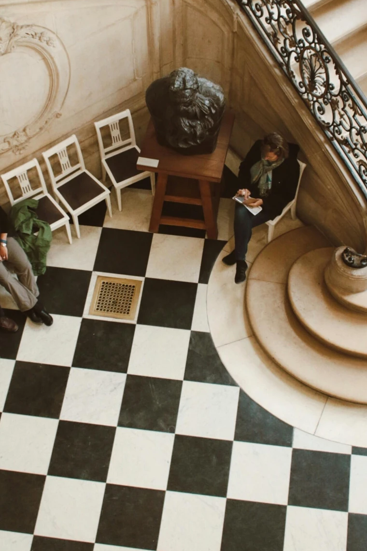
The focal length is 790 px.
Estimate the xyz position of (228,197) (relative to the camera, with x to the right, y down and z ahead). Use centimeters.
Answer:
(39, -67, 683)

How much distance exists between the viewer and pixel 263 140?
5909 mm

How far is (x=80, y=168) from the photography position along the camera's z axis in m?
6.59

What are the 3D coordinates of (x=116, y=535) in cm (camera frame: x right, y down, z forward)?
(-43, 167, 534)

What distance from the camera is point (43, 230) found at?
6179mm

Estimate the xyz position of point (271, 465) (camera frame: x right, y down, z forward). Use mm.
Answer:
(596, 1278, 5564)

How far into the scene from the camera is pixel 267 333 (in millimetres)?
6015

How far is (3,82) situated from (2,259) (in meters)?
1.31

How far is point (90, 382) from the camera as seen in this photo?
592cm

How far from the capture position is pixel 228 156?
7.09m

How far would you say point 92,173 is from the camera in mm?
6965

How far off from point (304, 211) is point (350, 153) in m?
0.85

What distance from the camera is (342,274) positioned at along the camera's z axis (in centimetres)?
581

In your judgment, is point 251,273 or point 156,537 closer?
point 156,537

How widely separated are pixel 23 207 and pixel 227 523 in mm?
2762

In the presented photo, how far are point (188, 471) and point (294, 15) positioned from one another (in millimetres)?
3253

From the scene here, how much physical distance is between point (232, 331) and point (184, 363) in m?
0.46

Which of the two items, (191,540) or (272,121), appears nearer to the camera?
(191,540)

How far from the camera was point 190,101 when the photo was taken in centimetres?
564

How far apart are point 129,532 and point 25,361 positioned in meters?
1.48
